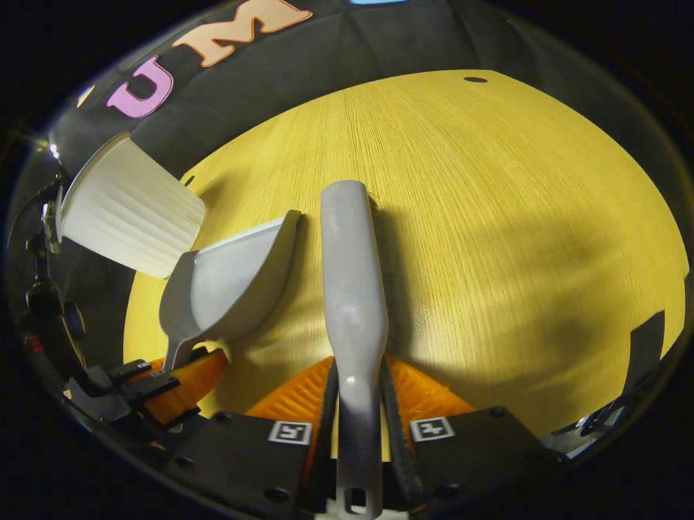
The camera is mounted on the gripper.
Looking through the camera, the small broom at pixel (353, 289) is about 125 mm away.
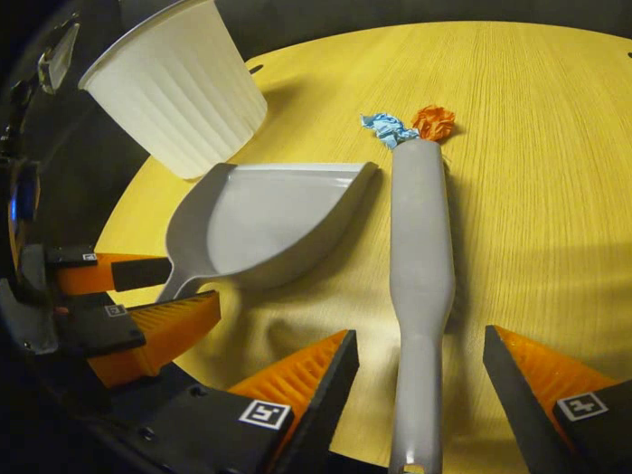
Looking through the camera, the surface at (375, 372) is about 171 mm away.
